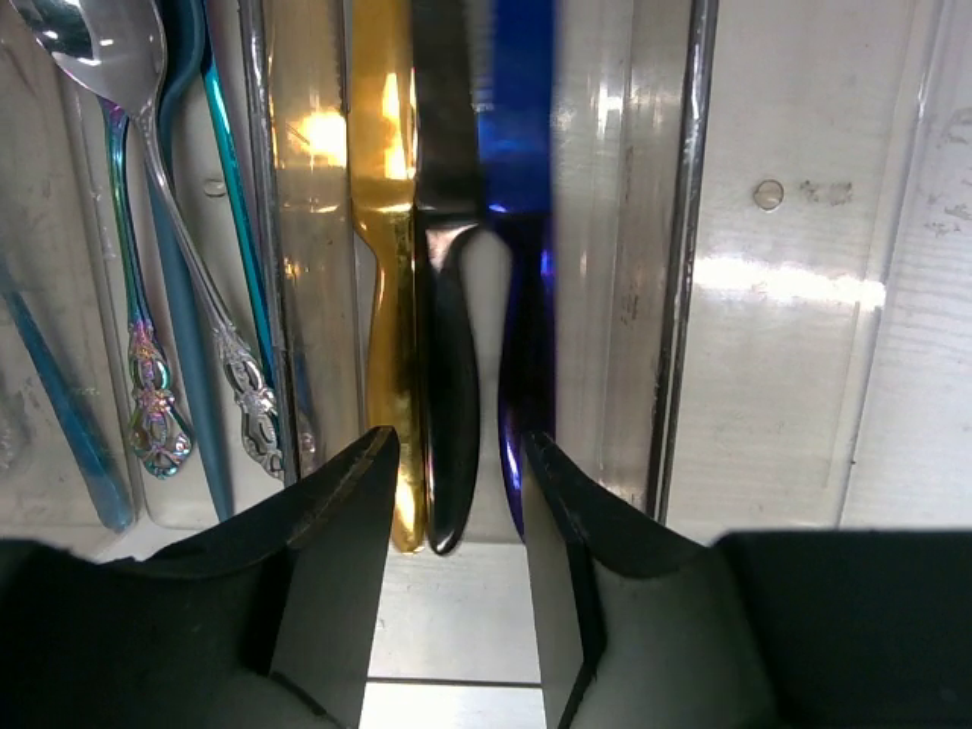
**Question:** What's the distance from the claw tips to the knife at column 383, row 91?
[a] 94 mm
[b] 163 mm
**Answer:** a

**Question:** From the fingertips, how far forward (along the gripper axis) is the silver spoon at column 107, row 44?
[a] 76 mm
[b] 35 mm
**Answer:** a

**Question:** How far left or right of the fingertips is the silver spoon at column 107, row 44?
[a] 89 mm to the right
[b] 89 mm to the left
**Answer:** b

